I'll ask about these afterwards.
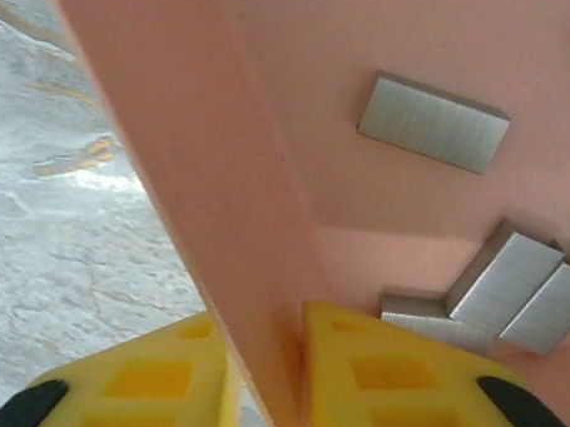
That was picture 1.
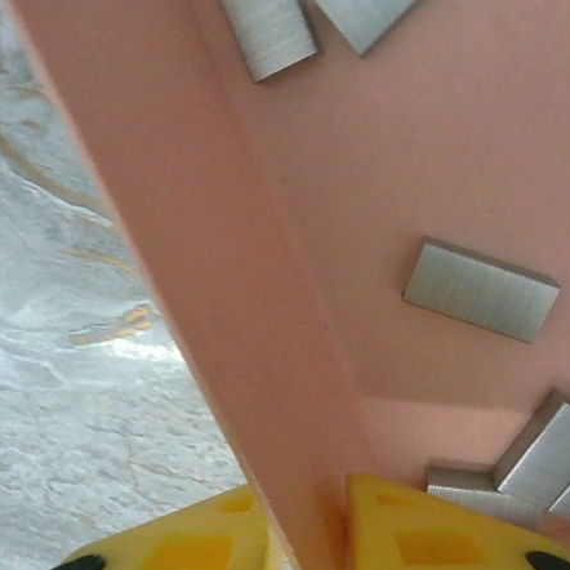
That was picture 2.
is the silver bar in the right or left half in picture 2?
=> right
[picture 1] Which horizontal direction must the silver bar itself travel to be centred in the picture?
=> left
